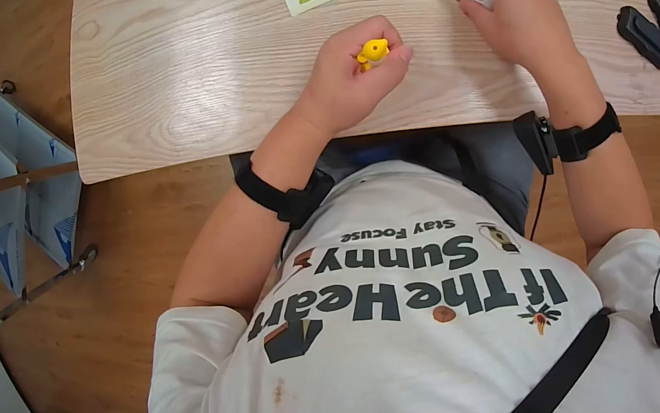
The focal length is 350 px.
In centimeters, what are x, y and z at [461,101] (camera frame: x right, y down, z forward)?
(14.5, -11.9, 36.3)

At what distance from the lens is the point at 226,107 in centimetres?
39.6

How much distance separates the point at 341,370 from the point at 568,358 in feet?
0.455

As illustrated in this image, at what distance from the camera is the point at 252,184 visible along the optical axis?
0.329 metres

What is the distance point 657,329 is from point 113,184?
167.8 cm

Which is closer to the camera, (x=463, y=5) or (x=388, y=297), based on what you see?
(x=388, y=297)

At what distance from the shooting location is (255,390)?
0.193 meters

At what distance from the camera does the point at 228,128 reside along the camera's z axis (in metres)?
0.400

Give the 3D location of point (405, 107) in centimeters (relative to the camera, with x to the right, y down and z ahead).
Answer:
(8.1, -11.0, 37.5)

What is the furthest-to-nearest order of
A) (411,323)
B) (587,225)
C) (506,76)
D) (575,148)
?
(506,76) > (587,225) > (575,148) > (411,323)

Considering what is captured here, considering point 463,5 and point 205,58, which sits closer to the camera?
point 463,5

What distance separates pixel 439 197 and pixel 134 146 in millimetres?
394

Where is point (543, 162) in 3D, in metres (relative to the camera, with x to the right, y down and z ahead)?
(0.226, -0.048, 0.324)

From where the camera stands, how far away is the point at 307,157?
12.98 inches

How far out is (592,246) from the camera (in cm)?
31.9

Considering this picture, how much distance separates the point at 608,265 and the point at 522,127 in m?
0.168

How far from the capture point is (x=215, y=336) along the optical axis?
0.272m

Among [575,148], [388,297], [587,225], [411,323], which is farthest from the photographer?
[587,225]

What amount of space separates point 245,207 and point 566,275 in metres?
0.282

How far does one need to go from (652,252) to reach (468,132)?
385 mm

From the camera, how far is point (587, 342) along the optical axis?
0.558 feet

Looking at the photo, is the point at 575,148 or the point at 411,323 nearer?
the point at 411,323

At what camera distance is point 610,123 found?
246 mm
